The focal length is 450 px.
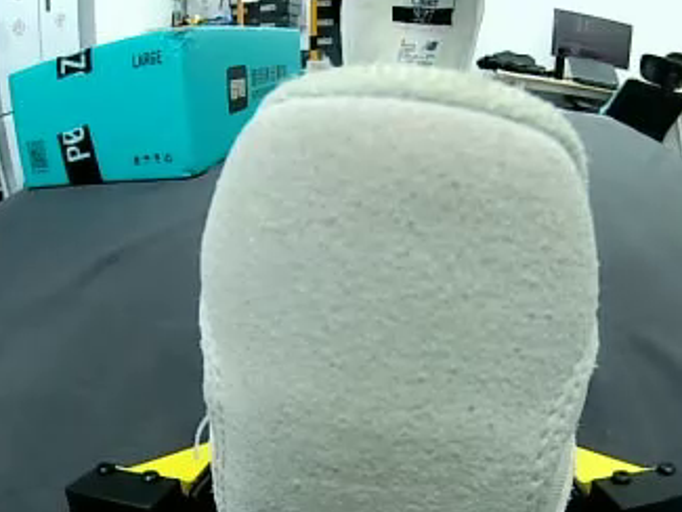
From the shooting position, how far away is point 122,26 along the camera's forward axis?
2.99 metres

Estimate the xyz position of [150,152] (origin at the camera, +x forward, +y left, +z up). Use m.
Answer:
(0.430, 0.203, 0.110)

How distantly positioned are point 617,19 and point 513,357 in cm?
355.9

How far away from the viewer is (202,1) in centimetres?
303.0

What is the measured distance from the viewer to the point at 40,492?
0.386 feet

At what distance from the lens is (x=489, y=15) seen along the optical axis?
2682mm

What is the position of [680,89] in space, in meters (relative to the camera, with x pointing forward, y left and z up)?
(1.683, -1.730, 0.910)

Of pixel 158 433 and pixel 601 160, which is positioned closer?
pixel 158 433

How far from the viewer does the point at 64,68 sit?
1.306ft

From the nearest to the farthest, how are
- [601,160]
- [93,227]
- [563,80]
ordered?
1. [93,227]
2. [601,160]
3. [563,80]

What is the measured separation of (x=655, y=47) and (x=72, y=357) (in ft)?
12.17

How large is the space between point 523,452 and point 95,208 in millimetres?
428

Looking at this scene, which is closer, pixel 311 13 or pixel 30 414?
pixel 30 414

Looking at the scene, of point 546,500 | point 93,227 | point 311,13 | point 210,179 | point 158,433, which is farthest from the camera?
point 311,13

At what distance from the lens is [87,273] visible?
264 mm

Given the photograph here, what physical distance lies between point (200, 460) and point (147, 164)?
1.367ft

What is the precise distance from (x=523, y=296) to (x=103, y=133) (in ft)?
1.62

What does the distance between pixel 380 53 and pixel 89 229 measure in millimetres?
289

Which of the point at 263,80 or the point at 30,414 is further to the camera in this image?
the point at 263,80

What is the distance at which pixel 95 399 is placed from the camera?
163 millimetres

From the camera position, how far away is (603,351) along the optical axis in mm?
174

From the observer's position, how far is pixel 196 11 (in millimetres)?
3071

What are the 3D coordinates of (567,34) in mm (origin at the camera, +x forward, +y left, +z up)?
(2505, -1519, 1570)
